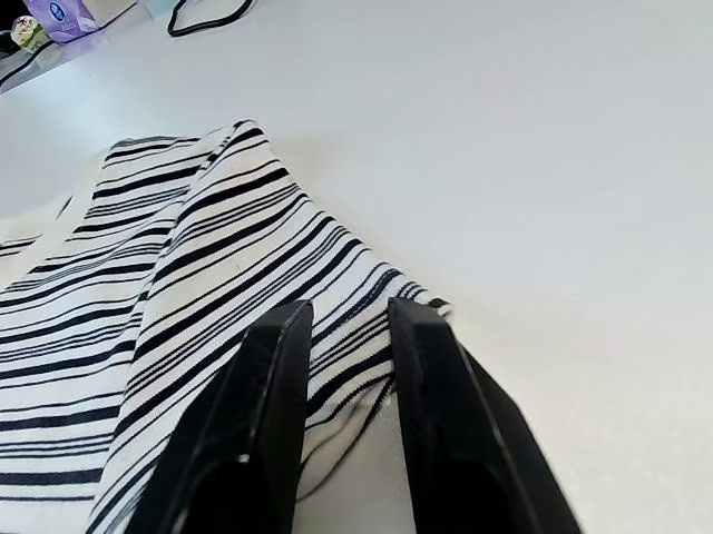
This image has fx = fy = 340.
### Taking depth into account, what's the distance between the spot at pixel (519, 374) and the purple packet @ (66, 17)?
Close to 73.0 cm.

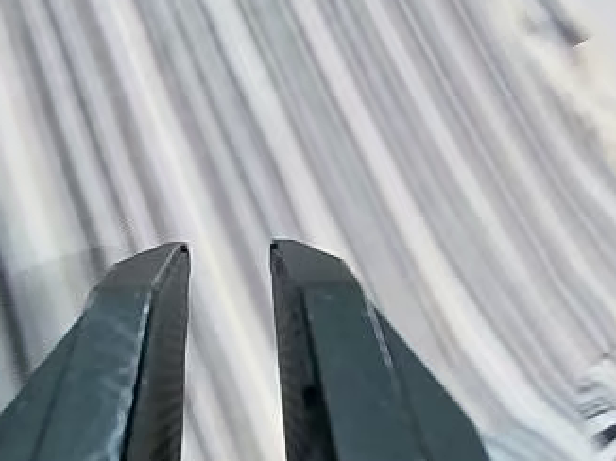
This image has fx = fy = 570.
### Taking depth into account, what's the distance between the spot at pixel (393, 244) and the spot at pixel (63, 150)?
Close to 10.7 cm.

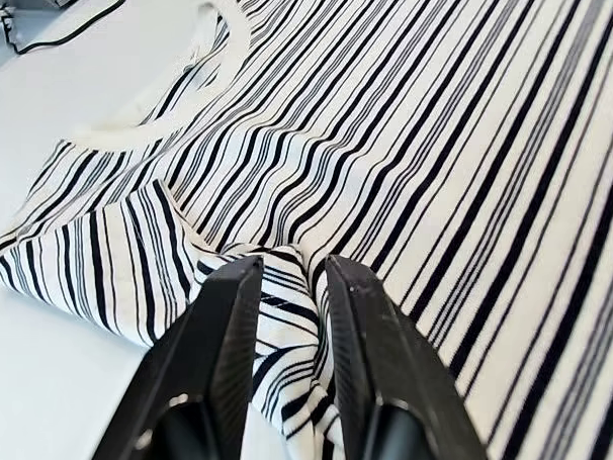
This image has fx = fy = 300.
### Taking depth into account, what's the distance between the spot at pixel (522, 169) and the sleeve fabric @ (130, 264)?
Close to 18.1 cm.

